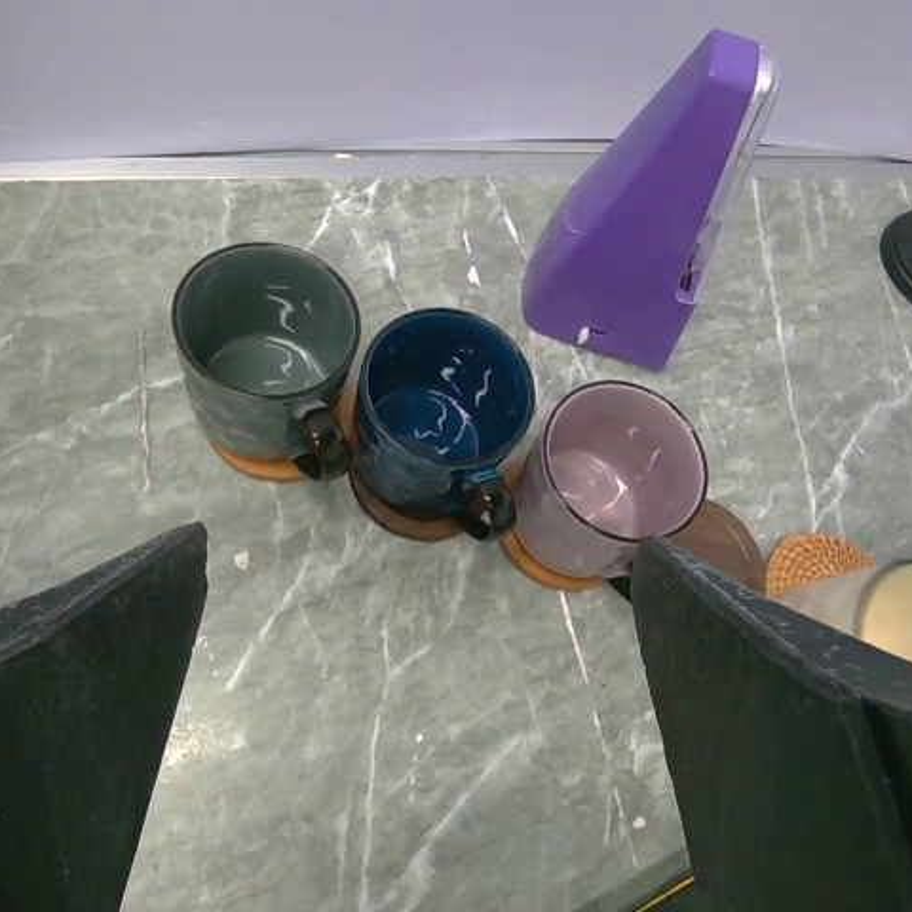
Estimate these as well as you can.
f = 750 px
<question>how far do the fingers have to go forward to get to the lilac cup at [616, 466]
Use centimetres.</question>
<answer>I'd say 20.5 cm.</answer>
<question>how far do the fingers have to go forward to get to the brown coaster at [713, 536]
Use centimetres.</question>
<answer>I'd say 18.4 cm.</answer>
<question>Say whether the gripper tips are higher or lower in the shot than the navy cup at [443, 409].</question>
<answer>The gripper tips are lower in the shot.</answer>
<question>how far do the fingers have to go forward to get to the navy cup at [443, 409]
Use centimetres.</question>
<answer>I'd say 22.9 cm.</answer>
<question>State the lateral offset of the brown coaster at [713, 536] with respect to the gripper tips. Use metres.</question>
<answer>Should be 0.172 m right.</answer>
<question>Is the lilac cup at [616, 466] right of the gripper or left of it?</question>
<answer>Going by the photo, right.</answer>
